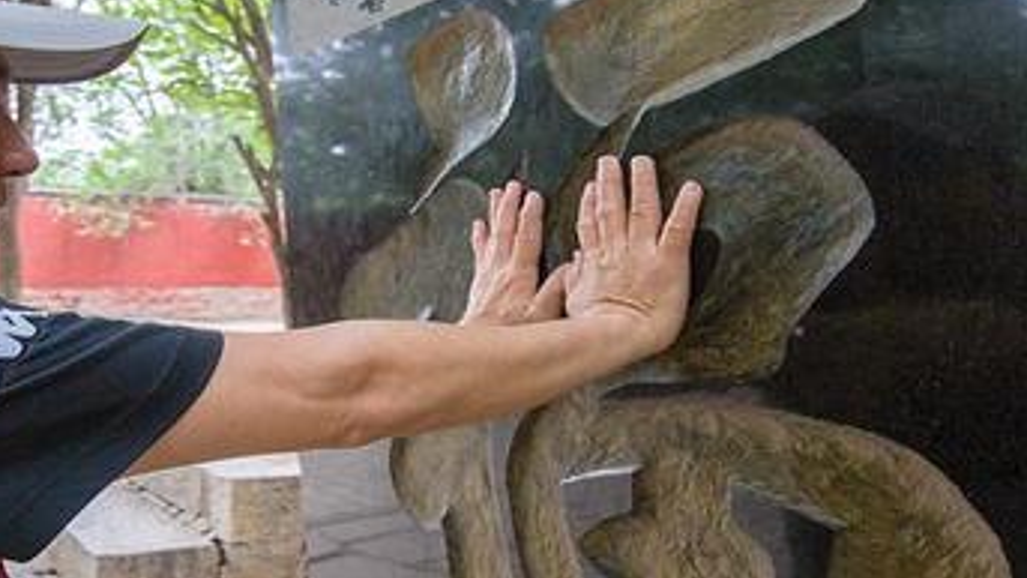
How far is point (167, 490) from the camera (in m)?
5.377
